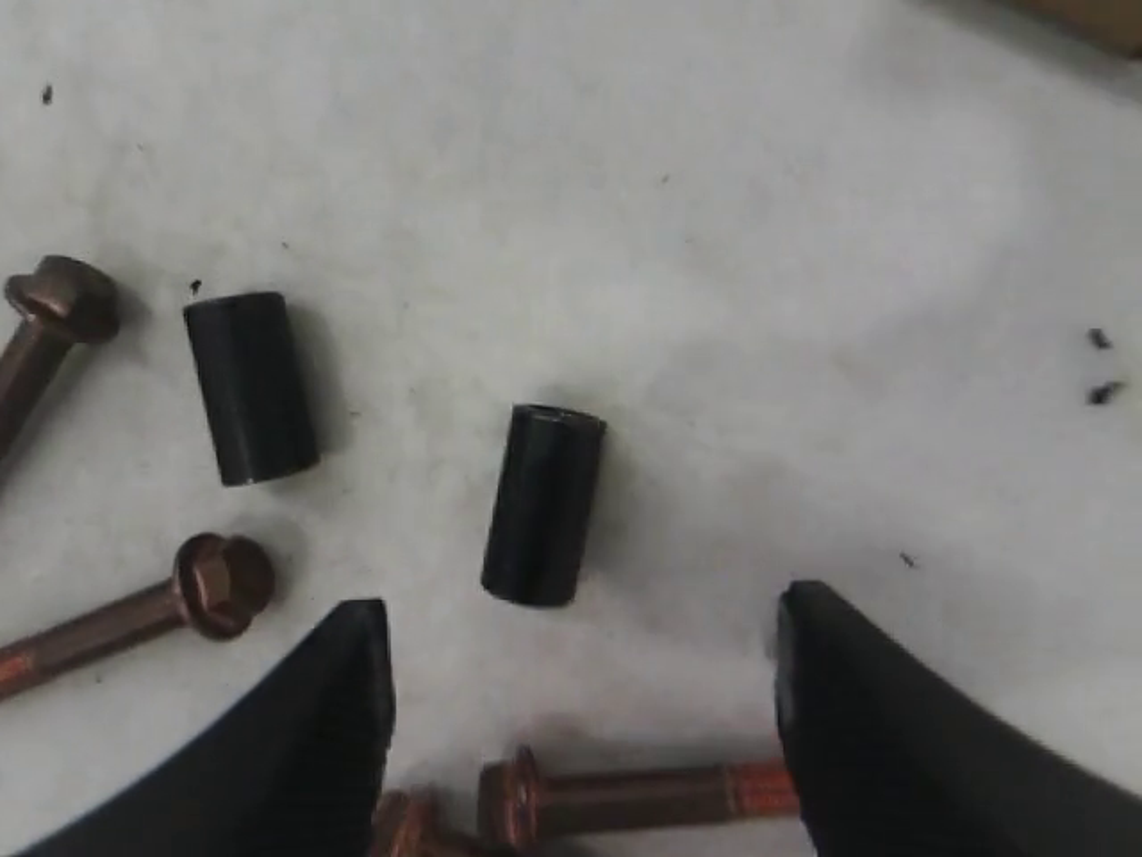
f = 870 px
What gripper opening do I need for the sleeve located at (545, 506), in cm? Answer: 1.7
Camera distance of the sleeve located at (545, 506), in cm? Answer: 15.0
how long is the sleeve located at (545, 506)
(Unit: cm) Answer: 3.5
